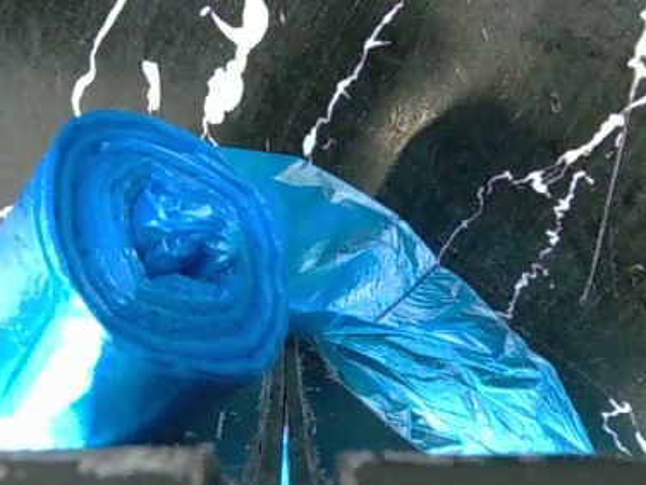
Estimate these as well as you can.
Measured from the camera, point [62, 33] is 163 millimeters away.
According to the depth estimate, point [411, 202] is 134 millimeters from the camera.
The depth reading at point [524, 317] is 129 millimeters.
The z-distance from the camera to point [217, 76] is 146 millimeters.
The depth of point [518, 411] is 130 millimeters.
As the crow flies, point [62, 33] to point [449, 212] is 104 millimeters.
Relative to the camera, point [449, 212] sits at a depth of 131 millimeters.
